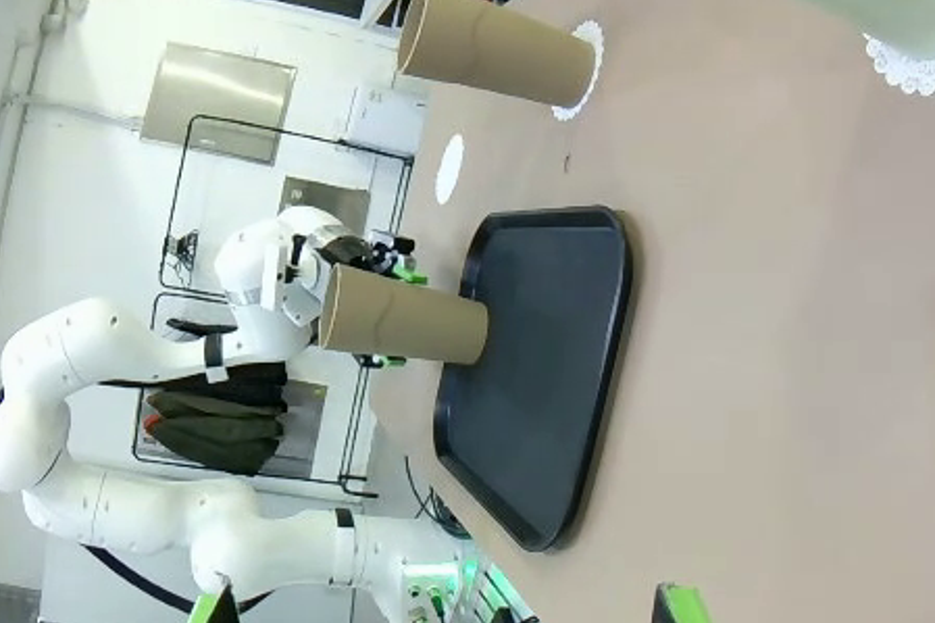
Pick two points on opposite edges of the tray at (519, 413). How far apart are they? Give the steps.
Actual span ≈ 26.5 cm
Opposite edges: (496, 519), (561, 211)
Span in pixels = √((561 - 496)² + (519 - 211)²) = 315 px
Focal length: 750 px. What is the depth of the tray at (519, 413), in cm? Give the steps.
Distance from the camera = focal length × actual span / span in pixels = 750 × 26.5 / 315 = 63.1 cm
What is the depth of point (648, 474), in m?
0.452
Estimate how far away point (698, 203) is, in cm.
43.8
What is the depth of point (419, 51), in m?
0.586
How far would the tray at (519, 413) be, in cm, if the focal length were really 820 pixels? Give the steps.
Distance from the camera = focal length × actual span / span in pixels = 820 × 26.5 / 315 = 69.0 cm
